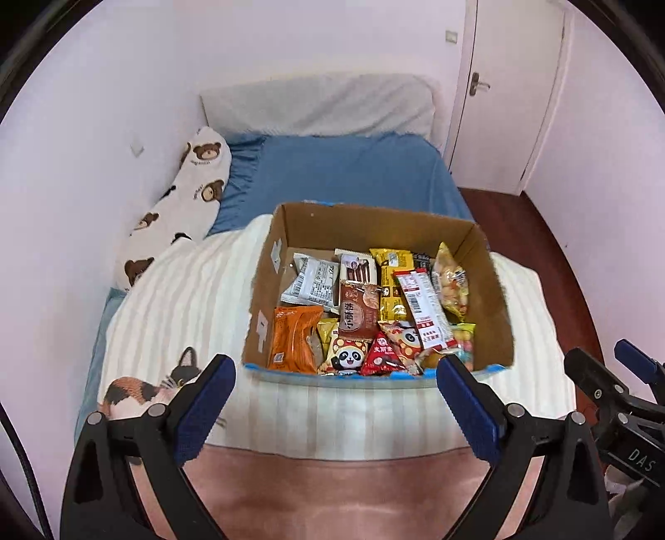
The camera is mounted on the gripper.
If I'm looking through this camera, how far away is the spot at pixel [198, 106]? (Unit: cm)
122.9 cm
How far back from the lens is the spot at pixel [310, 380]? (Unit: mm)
281 mm
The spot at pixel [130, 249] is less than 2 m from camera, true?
yes
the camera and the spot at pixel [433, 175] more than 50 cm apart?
yes
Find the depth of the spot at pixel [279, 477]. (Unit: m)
0.283 m
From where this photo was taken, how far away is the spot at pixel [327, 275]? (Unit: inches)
16.1 in
